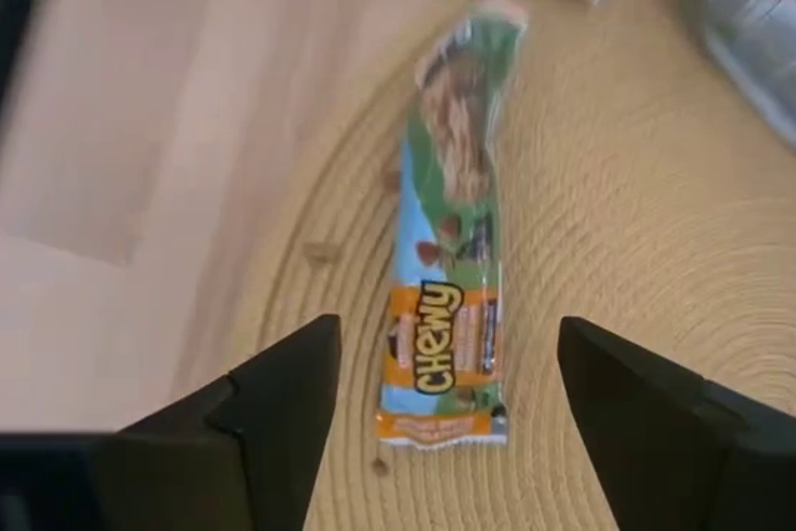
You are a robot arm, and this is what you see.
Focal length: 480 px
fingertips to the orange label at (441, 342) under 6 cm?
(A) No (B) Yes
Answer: B
